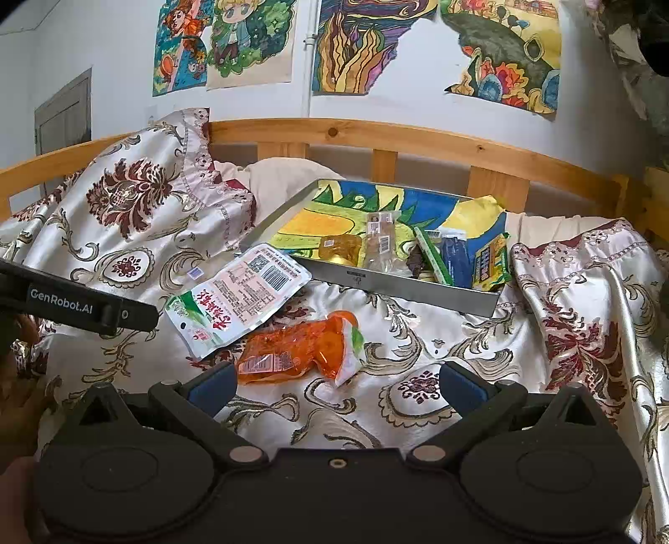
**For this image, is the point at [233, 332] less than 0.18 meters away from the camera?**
No.

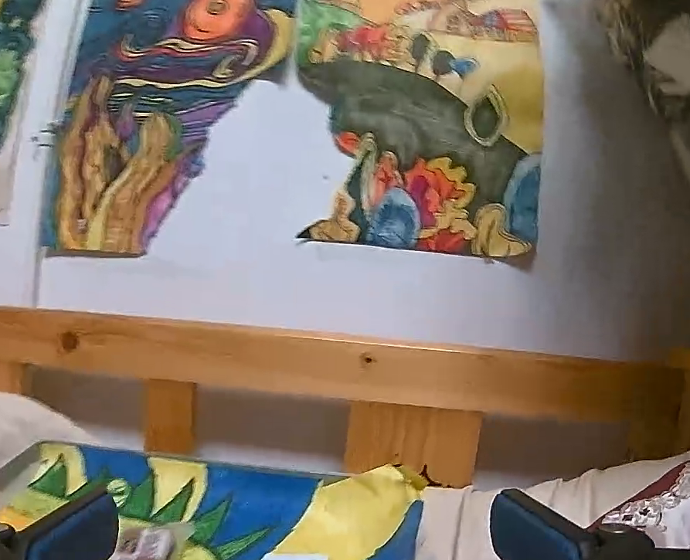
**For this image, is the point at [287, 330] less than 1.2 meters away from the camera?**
Yes.

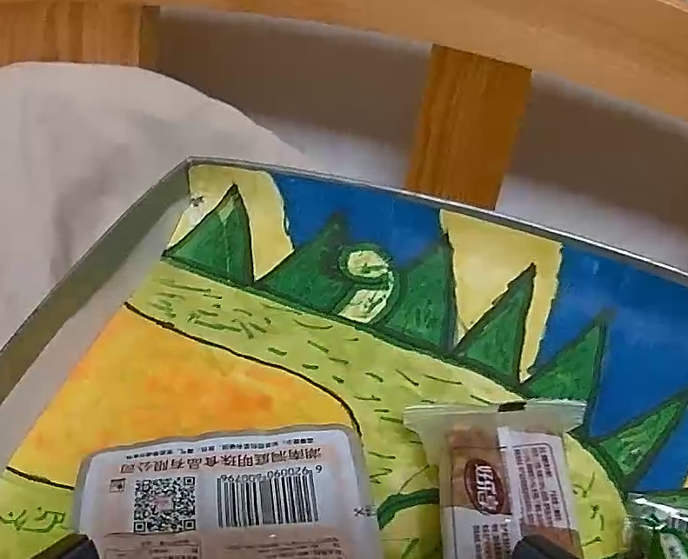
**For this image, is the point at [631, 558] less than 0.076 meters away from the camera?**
No.

